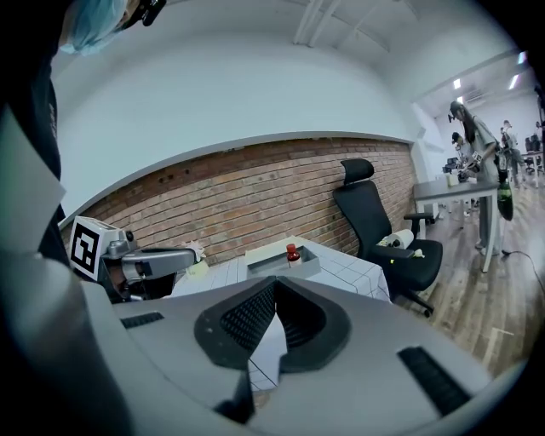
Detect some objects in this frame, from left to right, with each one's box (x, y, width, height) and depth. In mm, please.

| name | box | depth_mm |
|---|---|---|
| gray table | [167, 237, 223, 154] | 366 |
| gray tray | [247, 245, 74, 33] | 512 |
| red bottle | [286, 244, 16, 23] | 414 |

